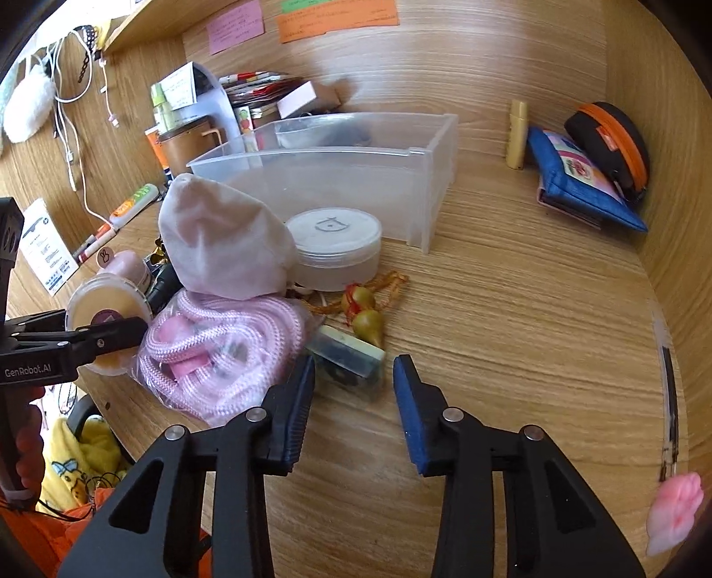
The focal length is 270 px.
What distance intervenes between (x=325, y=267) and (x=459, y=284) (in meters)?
0.087

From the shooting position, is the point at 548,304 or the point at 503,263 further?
the point at 503,263

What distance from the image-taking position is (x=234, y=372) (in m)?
0.120

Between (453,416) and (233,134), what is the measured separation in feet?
1.529

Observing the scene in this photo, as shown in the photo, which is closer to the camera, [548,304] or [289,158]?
[548,304]

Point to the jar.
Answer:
(104, 311)

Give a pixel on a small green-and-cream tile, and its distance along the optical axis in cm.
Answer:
[351,355], 11.7 cm

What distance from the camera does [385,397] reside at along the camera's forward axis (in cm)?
12.5

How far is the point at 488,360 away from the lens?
0.130m

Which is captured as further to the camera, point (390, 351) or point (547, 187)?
point (547, 187)

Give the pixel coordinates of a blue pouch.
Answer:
(578,182)

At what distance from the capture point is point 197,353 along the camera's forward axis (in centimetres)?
13.0

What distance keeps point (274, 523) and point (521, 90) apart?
501 mm

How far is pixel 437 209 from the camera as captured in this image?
204mm

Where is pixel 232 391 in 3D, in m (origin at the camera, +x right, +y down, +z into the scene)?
(-0.054, 0.043, 0.111)

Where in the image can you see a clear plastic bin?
[337, 187]

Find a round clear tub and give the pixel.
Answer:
(336, 248)

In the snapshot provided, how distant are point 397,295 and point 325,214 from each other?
0.075 meters

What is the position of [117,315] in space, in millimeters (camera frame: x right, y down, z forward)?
(-146, 12, 126)

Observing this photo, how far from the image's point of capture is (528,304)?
151 millimetres

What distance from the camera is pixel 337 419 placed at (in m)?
0.120

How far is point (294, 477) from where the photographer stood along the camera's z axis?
10.1 centimetres
